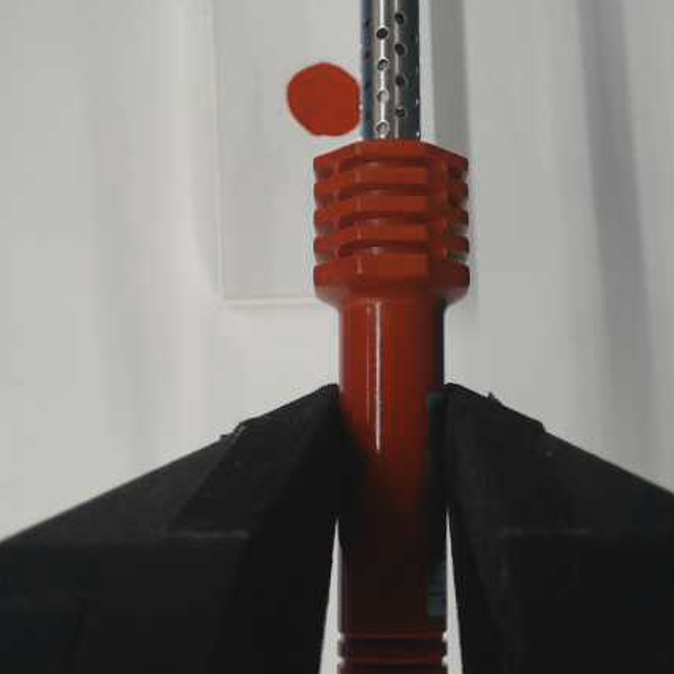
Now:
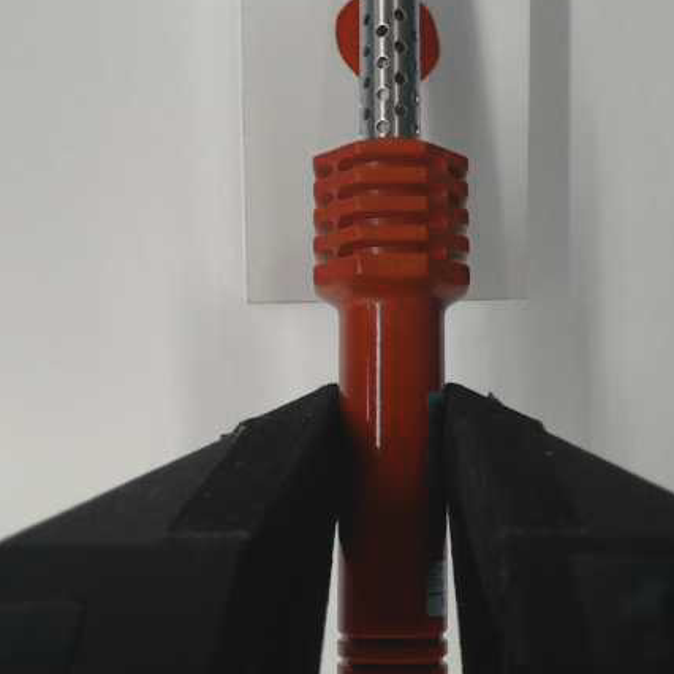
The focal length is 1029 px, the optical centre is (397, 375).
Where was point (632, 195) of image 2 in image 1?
[524, 221]
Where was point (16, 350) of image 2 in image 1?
[42, 347]
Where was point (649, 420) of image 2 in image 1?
[549, 399]
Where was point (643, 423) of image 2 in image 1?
[544, 401]
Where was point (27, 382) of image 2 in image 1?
[50, 372]
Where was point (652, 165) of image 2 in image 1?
[539, 198]
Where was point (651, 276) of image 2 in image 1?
[543, 284]
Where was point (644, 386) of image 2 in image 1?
[543, 372]
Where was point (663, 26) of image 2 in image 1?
[541, 93]
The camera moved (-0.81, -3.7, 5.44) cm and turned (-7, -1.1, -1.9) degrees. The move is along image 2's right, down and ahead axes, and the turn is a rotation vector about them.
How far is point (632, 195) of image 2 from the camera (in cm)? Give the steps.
Same point in image 1: (524, 221)
Lens distortion: small
With the camera's turn undone = (524, 221) rotated by (7, 1.1, 1.9) degrees = (555, 94)
Disparity in y = 94 - 195 = -101 px
Pixels from centre = 94 - 375 = -281 px
Depth = (focal length · move down - pixels from centre · move ahead) / disparity = (1029 · (-3.7) - (-281) · 5.44) / (-101) = (-3807.3 - (-1528.64)) / (-101) = -2278.66 / (-101) = 22.6 cm
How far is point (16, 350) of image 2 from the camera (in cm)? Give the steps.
Same point in image 1: (42, 347)
Lens distortion: small
With the camera's turn undone = (42, 347) rotated by (7, 1.1, 1.9) degrees = (63, 209)
Disparity in y = 209 - 350 = -141 px
Pixels from centre = 209 - 375 = -166 px
Depth = (focal length · move down - pixels from centre · move ahead) / disparity = (1029 · (-3.7) - (-166) · 5.44) / (-141) = (-3807.3 - (-903.04)) / (-141) = -2904.26 / (-141) = 20.6 cm
